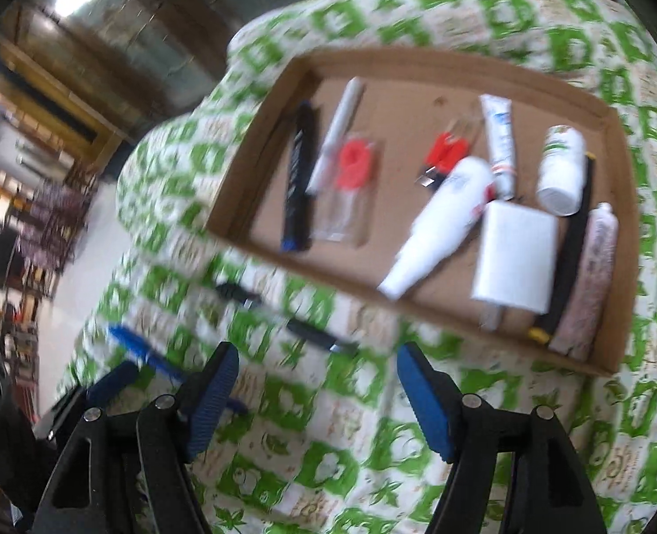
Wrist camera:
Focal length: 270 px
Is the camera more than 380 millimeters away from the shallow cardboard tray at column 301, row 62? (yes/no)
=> no
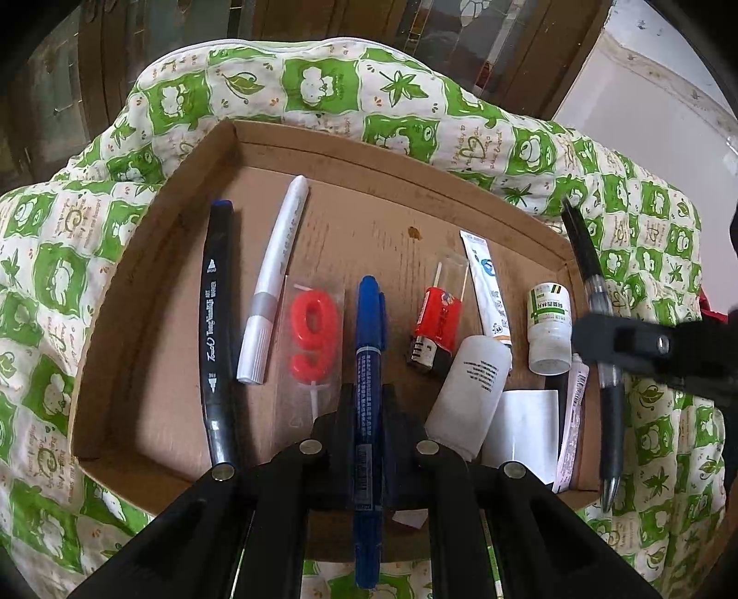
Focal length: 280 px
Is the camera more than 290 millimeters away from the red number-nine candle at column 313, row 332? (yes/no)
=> no
